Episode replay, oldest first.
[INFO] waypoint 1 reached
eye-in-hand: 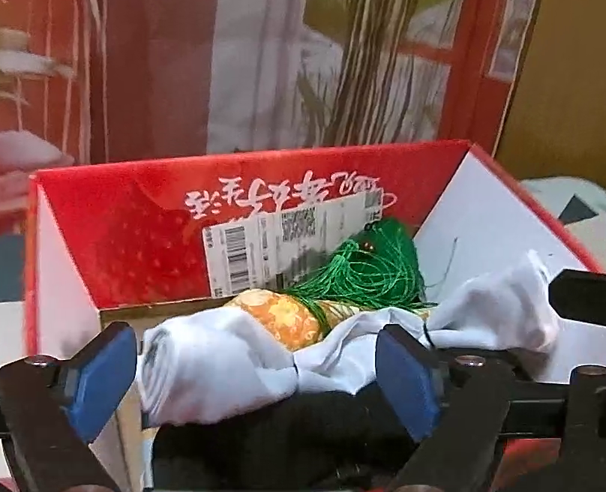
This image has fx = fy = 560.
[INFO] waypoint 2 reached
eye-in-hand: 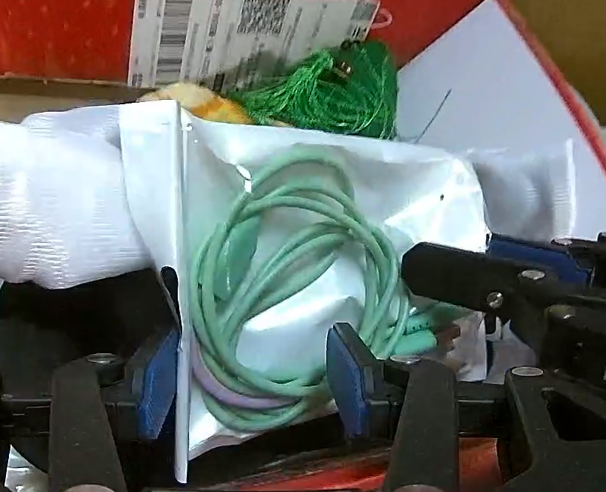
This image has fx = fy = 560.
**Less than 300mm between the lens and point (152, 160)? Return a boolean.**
True

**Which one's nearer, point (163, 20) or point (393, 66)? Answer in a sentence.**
Measured from the camera, the closer of point (163, 20) and point (393, 66) is point (163, 20).

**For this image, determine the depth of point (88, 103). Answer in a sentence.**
The image puts point (88, 103) at a depth of 279mm.

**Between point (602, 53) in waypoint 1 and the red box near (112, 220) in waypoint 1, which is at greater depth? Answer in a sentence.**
Given point (602, 53) in waypoint 1 and the red box near (112, 220) in waypoint 1, the farther one from the lens is point (602, 53) in waypoint 1.

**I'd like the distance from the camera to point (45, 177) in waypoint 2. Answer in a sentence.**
The distance from the camera to point (45, 177) in waypoint 2 is 124mm.

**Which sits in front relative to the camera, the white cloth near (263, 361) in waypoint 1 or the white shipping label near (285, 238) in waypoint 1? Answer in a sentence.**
Comparing the white cloth near (263, 361) in waypoint 1 with the white shipping label near (285, 238) in waypoint 1, the nearer to the camera is the white cloth.

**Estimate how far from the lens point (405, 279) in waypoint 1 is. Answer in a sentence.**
The estimated depth of point (405, 279) in waypoint 1 from the camera is 385mm.

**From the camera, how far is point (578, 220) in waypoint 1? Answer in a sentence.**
From where the picture was taken, point (578, 220) in waypoint 1 is about 585mm away.

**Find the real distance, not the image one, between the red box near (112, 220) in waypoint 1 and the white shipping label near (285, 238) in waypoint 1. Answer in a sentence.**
The vector from the red box near (112, 220) in waypoint 1 to the white shipping label near (285, 238) in waypoint 1 has a length of 125mm.

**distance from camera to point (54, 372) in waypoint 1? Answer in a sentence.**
Measured from the camera, point (54, 372) in waypoint 1 is 95mm away.

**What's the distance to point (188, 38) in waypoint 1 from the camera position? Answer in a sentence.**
The camera is separated from point (188, 38) in waypoint 1 by 551mm.

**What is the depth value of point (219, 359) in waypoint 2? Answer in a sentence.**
The depth of point (219, 359) in waypoint 2 is 139mm.

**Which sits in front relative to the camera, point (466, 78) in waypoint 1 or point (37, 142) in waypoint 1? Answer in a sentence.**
Of point (37, 142) in waypoint 1 and point (466, 78) in waypoint 1, the one nearer the lens is point (37, 142) in waypoint 1.

